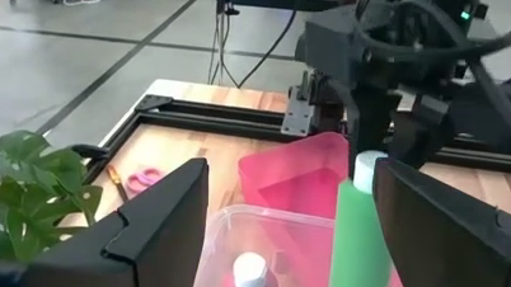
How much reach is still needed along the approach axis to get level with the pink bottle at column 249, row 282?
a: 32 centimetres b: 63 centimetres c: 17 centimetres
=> c: 17 centimetres
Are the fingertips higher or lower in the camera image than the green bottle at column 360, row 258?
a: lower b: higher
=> b: higher
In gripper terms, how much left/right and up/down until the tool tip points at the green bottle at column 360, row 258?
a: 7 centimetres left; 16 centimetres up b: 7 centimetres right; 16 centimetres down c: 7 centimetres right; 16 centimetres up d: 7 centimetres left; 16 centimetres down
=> b: 7 centimetres right; 16 centimetres down
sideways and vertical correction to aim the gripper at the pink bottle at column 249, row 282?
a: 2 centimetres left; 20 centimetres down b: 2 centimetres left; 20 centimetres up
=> a: 2 centimetres left; 20 centimetres down
